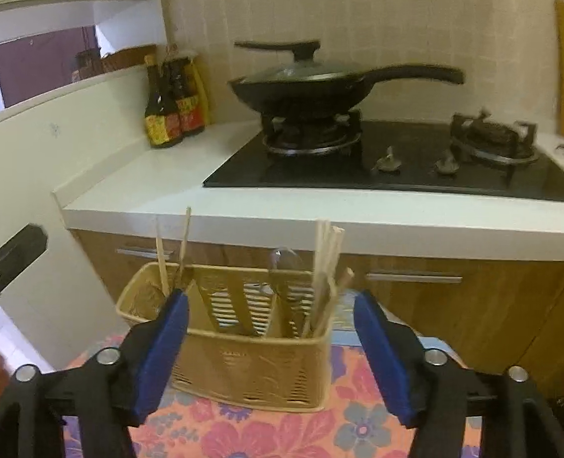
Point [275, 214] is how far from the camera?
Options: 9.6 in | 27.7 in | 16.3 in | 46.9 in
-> 16.3 in
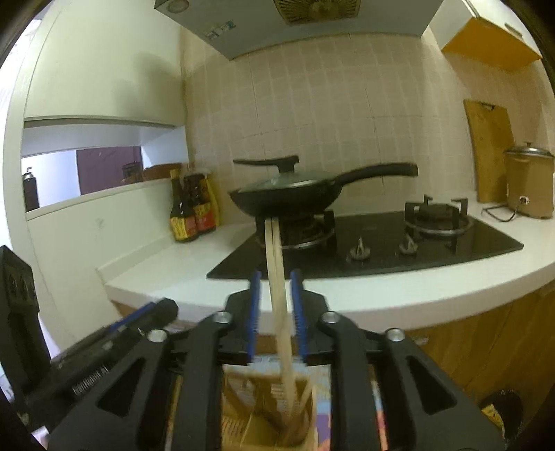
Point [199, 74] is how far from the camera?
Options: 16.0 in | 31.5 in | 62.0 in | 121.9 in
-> 31.5 in
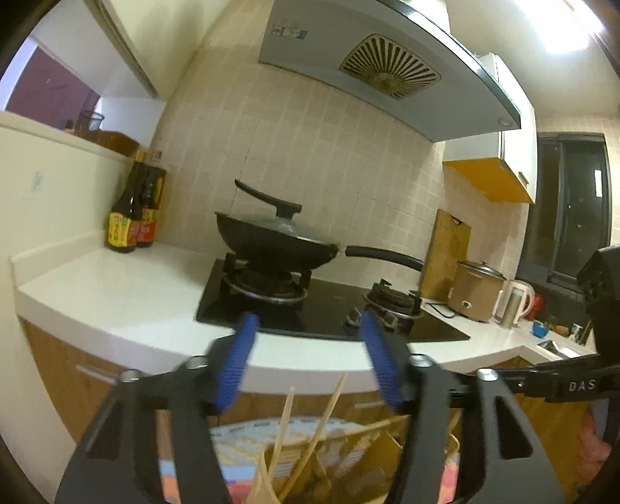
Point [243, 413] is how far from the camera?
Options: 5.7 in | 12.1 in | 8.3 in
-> 12.1 in
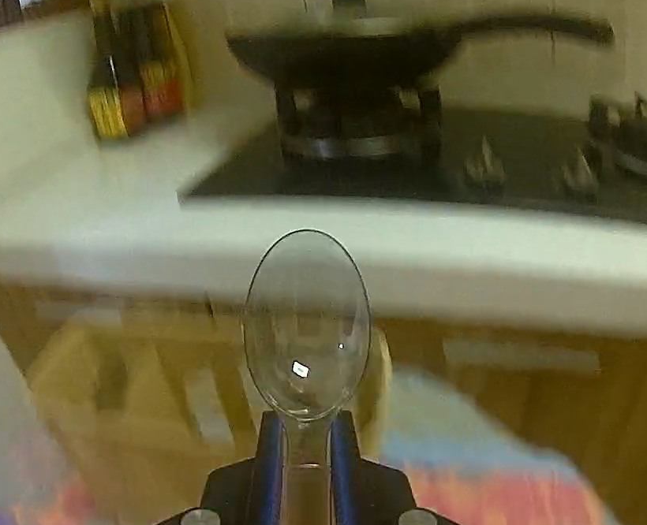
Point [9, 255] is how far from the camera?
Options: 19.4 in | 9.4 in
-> 19.4 in
